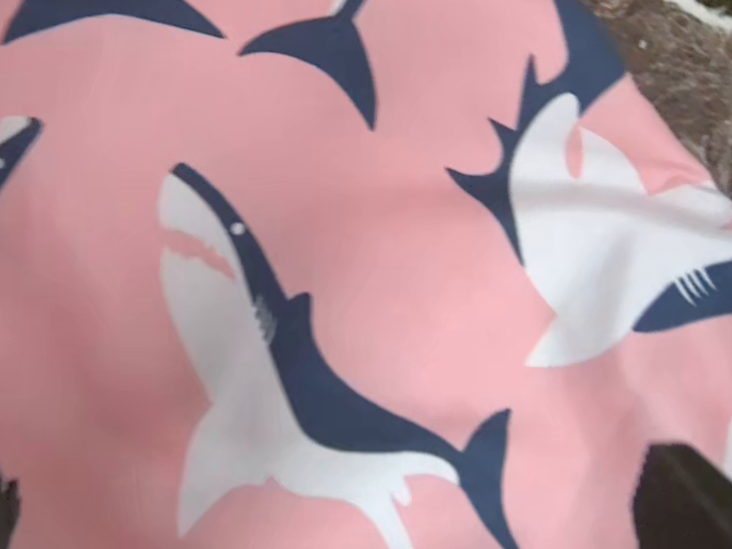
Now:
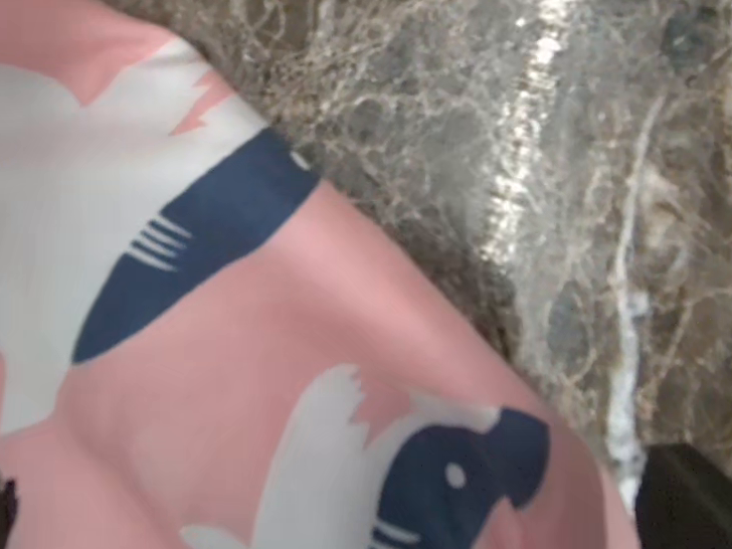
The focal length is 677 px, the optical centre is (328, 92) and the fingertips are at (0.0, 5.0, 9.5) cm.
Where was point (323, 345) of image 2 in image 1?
out of view
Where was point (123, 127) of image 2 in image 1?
[686, 213]
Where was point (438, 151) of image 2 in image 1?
out of view
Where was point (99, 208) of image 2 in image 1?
[663, 250]
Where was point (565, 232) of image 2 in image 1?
out of view
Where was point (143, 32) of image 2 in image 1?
[697, 169]
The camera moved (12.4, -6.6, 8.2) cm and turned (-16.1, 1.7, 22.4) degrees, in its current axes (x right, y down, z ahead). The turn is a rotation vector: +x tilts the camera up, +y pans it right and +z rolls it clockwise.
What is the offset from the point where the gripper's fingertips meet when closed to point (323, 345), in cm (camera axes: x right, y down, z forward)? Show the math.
In image 1: out of view, so can't triangulate
Estimated depth ≈ 11.7 cm
Right of the camera ≈ -0.1 cm
Down from the camera ≈ 4.1 cm
Offset = (right, down, depth) - fingertips = (-0.1, 4.1, 11.7) - (0.0, 5.0, 9.5) = (-0.1, -0.9, 2.2) cm
Between the fingers? no
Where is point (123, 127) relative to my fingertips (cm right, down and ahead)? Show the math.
In image 1: (686, 213)
Lens distortion: small
Without the rotation = (686, 213) rotated by (16.1, -1.7, -22.4) degrees = (649, -117)
Disparity in x = 649 - 123 = 526 px
Pixels from centre = 649 - 328 = 321 px
Depth = (focal length · move right - pixels from centre · move ahead) / disparity = (677 · 12.4 - 321 · 8.2) / 526 = (8394.8 - 2632.2) / 526 = 5762.6 / 526 = 11.0 cm
Right of the camera = (x - centre x) · depth / focal length = (123 - 328) · 11.0 / 677 = -3.3 cm
Down from the camera = (y - centre y) · depth / focal length = (127 - 92) · 11.0 / 677 = 0.6 cm
Offset = (right, down, depth) - fingertips = (-3.3, 0.6, 11.0) - (0.0, 5.0, 9.5) = (-3.3, -4.4, 1.5) cm
Between the fingers? no
